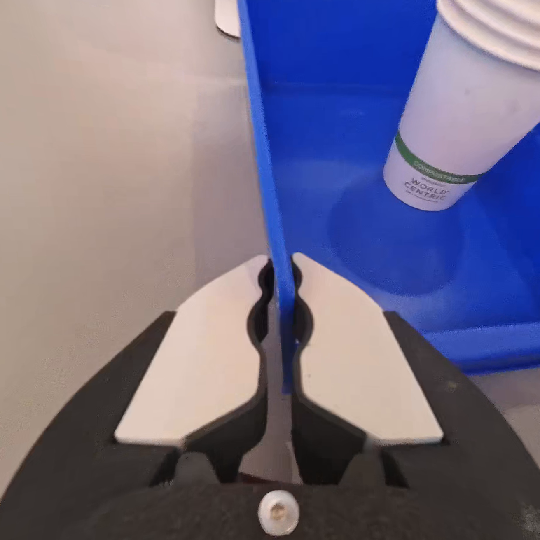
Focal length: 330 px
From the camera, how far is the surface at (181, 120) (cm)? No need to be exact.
28
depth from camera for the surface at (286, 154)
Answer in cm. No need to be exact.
27
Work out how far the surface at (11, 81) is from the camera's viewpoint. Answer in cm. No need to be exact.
28
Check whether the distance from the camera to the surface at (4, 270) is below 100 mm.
No
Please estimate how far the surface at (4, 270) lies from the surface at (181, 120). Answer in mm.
167
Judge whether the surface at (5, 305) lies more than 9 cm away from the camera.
Yes
